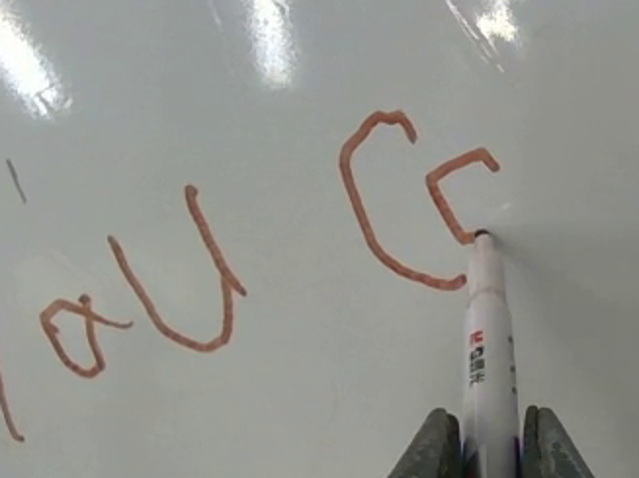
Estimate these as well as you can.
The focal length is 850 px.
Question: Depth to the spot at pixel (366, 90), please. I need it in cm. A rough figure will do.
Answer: 20cm

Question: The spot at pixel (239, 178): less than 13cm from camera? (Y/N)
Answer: N

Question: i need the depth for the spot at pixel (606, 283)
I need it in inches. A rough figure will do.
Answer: 8in

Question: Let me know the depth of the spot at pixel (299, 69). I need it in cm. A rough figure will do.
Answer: 20cm

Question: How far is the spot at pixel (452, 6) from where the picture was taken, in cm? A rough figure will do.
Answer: 18cm

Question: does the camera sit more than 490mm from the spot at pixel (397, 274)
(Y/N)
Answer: N

